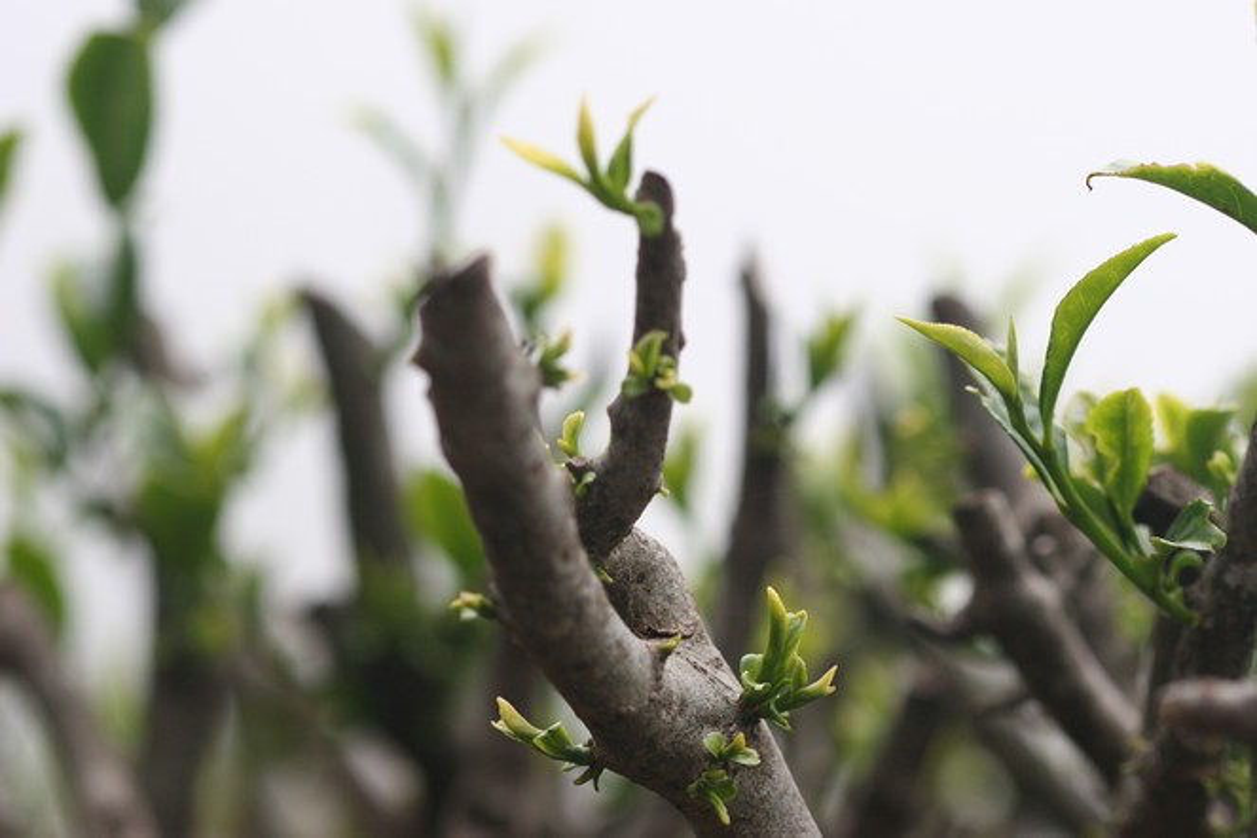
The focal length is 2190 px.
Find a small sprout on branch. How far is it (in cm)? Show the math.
Position in the image: (596, 173)
Edges: (507, 137), (662, 213)
Span in the image = √((662 − 507)² + (213 − 137)²) = 173 px
Physical span ≈ 2.7 cm
Distance from the camera = focal length × physical span ÷ span in the image = 2190 × 2.7 ÷ 173 = 34.2 cm
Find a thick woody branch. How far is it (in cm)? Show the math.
Position in the image: (522, 497)
Edges: (438, 277), (601, 706)
Span in the image = √((601 − 438)² + (706 − 277)²) = 459 px
Physical span ≈ 6.0 cm
Distance from the camera = focal length × physical span ÷ span in the image = 2190 × 6.0 ÷ 459 = 28.6 cm
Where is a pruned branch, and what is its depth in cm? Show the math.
Position in the image: (755, 482)
Edges: (732, 664), (755, 266)
Span in the image = √((755 − 732)² + (664 − 266)²) = 399 px
Physical span ≈ 10.6 cm
Distance from the camera = focal length × physical span ÷ span in the image = 2190 × 10.6 ÷ 399 = 58.2 cm
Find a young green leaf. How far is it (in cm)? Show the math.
Position in the image: (1083, 317)
Edges: (1039, 414), (1163, 234)
Span in the image = √((1163 − 1039)² + (414 − 234)²) = 219 px
Physical span ≈ 3.5 cm
Distance from the camera = focal length × physical span ÷ span in the image = 2190 × 3.5 ÷ 219 = 35.0 cm
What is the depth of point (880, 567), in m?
0.704
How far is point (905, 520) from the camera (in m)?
0.610
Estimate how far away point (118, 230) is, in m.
0.765
